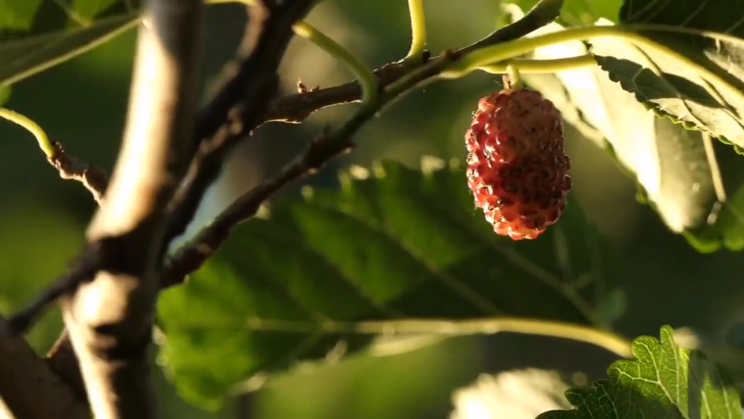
Which is nearest the camera out of the serrated leaf located at (x=367, y=278) and the red mulberry fruit?
(a) the red mulberry fruit
(b) the serrated leaf
a
How wide must the gripper open to fit around the red mulberry fruit (cm)?
1.3 cm
Measure longest side of the red mulberry fruit.
(a) 0.4 cm
(b) 0.9 cm
(c) 0.2 cm
(d) 2.0 cm
d
